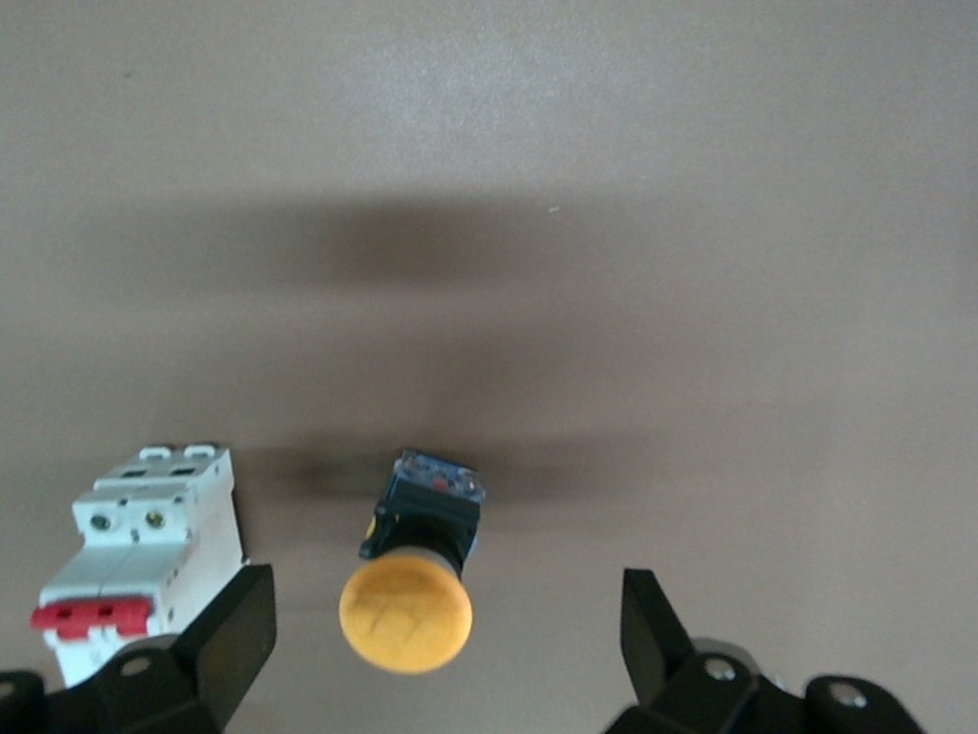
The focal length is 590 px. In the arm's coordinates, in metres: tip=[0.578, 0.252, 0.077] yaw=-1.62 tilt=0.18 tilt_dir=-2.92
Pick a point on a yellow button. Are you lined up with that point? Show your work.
Yellow button: at (408, 589)
Spot straight below the gripper: (454, 560)
Error right in the picture ≈ -0.013 m
Error up in the picture ≈ -0.004 m
Picture right, in the arm's axes = (cos(yaw), sin(yaw)) = (cos(-1.62), sin(-1.62)) = (-0.049, -0.999)
Picture up, in the arm's axes = (-sin(yaw), cos(yaw)) = (0.999, -0.049)
Move = error right × picture right + error up × picture up = -0.013 × (-0.049, -0.999) + (-0.004) × (0.999, -0.049) = (-0.003, 0.013) m
New position = tip + move = (0.578, 0.252) + (-0.003, 0.013) = (0.575, 0.265) m
Length of the move = √((-0.003)² + 0.013²) = 0.013 m
Lined up (within 0.02 m)? 0.013 < 0.02, so yes
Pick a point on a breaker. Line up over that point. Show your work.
Breaker: at (138, 557)
Spot straight below the gripper: (454, 560)
Error right in the picture ≈ -0.103 m
Error up in the picture ≈ -0.008 m
Picture right, in the arm's axes = (cos(yaw), sin(yaw)) = (cos(-1.62), sin(-1.62)) = (-0.049, -0.999)
Picture up, in the arm's axes = (-sin(yaw), cos(yaw)) = (0.999, -0.049)
Move = error right × picture right + error up × picture up = -0.103 × (-0.049, -0.999) + (-0.008) × (0.999, -0.049) = (-0.003, 0.103) m
New position = tip + move = (0.578, 0.252) + (-0.003, 0.103) = (0.575, 0.355) m
Length of the move = √((-0.003)² + 0.103²) = 0.103 m
Already lined up (within 0.02 m)? 0.103 ≥ 0.02, so no
